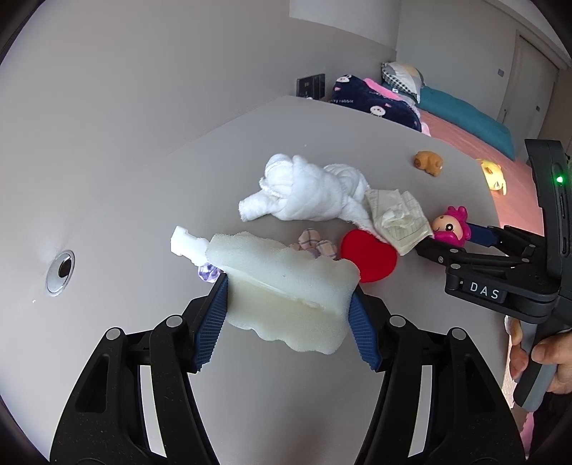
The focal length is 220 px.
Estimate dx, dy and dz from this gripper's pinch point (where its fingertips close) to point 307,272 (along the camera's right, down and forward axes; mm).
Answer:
(10, -14, -27)

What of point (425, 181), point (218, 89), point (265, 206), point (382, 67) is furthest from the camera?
point (382, 67)

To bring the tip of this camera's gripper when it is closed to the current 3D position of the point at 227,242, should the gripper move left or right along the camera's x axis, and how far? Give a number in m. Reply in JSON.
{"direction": "left", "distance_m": 0.030}

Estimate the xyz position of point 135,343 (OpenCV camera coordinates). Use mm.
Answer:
(-61, 46, 64)

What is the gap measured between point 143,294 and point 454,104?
219.5cm

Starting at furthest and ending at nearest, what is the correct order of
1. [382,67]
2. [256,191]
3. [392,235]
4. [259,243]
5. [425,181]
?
[382,67] → [425,181] → [256,191] → [392,235] → [259,243]

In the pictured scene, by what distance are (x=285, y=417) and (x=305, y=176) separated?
171 mm

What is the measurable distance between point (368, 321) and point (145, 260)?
19.1 centimetres

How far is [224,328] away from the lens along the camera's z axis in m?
0.141

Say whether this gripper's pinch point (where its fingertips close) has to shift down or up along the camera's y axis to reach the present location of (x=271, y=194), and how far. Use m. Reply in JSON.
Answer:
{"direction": "up", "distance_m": 0.064}

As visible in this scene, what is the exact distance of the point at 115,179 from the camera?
22.7cm

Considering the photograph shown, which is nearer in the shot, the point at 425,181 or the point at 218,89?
the point at 425,181

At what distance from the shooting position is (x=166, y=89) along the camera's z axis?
0.234 meters

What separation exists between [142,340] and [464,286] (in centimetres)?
17.4

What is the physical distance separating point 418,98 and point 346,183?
6.018ft

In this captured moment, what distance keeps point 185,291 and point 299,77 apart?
57.9 cm

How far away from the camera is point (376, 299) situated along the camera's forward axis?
92 millimetres

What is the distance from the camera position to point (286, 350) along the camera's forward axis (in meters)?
0.133

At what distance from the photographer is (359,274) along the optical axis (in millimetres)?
107

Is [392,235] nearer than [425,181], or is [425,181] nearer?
[392,235]

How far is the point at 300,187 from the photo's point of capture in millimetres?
165

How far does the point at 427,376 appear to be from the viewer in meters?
0.112

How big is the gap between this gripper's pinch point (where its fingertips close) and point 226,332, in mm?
58

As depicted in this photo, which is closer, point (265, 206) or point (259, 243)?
point (259, 243)

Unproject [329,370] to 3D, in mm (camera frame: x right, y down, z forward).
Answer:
(27, 94, 123)

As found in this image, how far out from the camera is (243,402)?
0.351 ft

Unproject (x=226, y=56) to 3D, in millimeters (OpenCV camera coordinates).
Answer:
(-106, -300, 286)
